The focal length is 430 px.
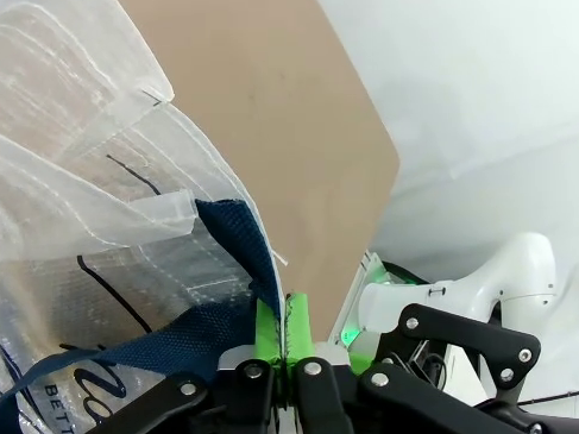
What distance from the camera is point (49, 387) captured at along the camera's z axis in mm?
265

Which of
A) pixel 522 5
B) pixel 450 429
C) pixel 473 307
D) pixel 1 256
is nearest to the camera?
pixel 450 429

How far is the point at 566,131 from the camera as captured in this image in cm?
113.9

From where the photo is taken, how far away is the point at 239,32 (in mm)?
495

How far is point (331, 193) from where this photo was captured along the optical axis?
595 mm

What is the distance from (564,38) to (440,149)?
1.866 ft

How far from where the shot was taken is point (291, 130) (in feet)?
1.79

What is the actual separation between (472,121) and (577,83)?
14.27 inches

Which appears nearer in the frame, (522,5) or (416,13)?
(522,5)

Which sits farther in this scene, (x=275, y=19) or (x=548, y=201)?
(x=548, y=201)

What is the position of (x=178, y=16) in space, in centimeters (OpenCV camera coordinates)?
(-12.2, -21.7, 42.4)

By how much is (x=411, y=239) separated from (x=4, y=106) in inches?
66.21

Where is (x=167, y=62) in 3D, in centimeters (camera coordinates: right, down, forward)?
(-12.4, -15.4, 40.3)

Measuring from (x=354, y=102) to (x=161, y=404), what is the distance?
0.66 m

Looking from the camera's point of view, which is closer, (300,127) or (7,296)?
(7,296)

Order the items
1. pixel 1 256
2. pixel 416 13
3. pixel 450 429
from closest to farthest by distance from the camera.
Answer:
1. pixel 450 429
2. pixel 1 256
3. pixel 416 13

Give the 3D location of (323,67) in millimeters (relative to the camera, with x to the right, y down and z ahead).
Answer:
(52, -232, 638)

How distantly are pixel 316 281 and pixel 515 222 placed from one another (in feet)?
4.07

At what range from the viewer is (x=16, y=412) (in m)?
0.23

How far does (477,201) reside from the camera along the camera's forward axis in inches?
58.43

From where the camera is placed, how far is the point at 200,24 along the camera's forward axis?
0.45 m

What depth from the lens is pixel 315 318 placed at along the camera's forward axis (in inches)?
20.50

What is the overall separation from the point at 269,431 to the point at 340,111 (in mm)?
609
